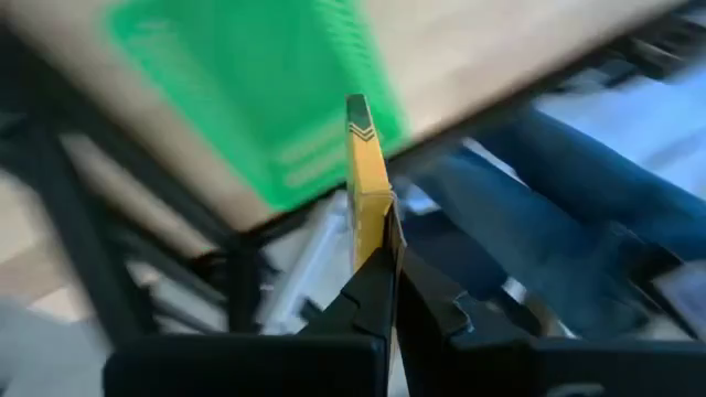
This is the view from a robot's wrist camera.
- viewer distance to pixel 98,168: 25.9 centimetres
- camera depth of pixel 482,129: 35.6 centimetres
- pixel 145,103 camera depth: 24.3 centimetres
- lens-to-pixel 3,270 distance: 29.0 centimetres
